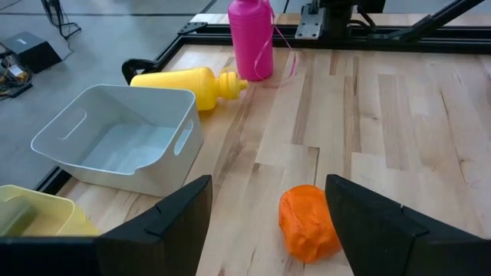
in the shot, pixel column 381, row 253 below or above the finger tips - Below
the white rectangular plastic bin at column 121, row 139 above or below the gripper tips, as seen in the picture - Above
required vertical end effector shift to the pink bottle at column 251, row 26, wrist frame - 92 mm up
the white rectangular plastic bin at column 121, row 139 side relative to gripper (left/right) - Left
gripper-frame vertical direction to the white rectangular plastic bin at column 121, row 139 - Down
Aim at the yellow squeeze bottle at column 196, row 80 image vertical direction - Up
